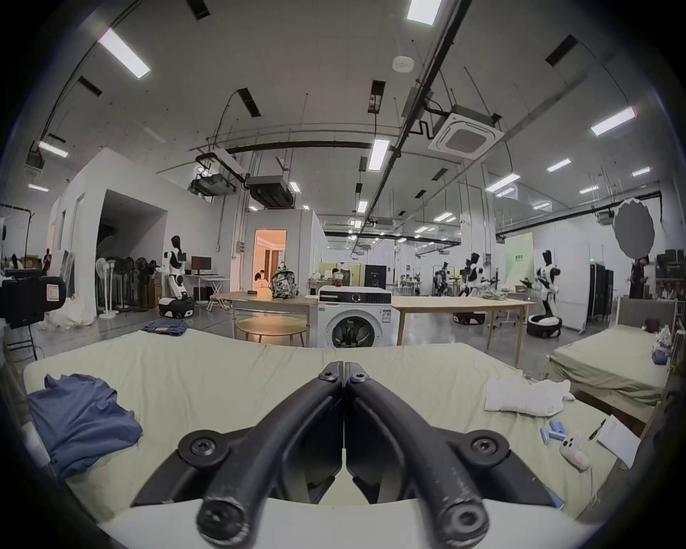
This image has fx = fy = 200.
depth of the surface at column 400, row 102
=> 381 cm or so.
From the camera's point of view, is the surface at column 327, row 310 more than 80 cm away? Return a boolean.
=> True
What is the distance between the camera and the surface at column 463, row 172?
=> Maybe 501 cm.
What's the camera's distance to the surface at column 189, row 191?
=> It's about 440 cm away.
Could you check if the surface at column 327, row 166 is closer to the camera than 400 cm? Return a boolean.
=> False
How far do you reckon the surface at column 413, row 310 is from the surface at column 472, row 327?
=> 310 cm or so.
